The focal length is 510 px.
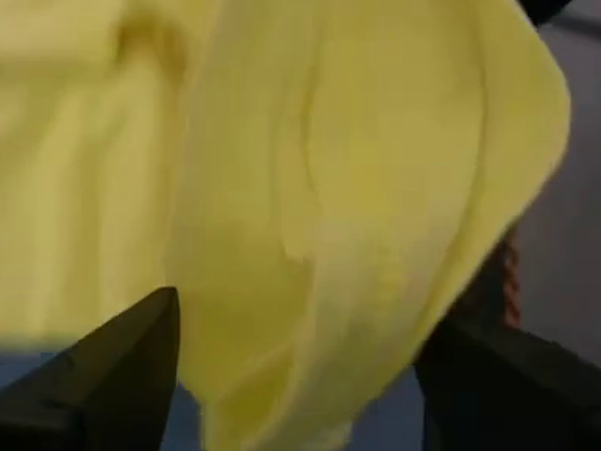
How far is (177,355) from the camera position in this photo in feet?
0.326

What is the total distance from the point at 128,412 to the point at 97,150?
10.9 cm

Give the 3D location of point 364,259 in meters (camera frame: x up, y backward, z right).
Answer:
(-0.006, -0.089, 0.011)

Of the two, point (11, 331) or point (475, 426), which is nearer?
point (475, 426)

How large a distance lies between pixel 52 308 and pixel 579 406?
0.434ft

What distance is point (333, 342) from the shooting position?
8.9cm

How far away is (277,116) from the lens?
0.397 feet

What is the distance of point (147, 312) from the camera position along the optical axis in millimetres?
90

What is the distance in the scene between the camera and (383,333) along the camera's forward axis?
0.092 metres

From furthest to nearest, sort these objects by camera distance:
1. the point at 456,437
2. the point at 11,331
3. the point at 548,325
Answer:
the point at 548,325 > the point at 11,331 > the point at 456,437

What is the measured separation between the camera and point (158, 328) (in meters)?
0.086

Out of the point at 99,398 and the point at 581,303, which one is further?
the point at 581,303

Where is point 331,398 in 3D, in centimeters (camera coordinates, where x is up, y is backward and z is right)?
(-3.3, -9.8, 0.6)

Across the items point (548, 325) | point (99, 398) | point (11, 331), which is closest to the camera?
point (99, 398)

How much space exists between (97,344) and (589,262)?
1.341 metres

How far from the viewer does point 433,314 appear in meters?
0.094

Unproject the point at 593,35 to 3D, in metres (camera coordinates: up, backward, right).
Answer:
(0.526, -1.460, 0.806)

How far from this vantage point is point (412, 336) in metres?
0.096

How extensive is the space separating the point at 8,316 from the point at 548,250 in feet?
4.076

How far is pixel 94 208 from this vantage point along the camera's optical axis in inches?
6.05

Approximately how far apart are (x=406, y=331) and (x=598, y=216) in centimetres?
136.4

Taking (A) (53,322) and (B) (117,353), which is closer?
(B) (117,353)

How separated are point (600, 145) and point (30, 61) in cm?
146.3
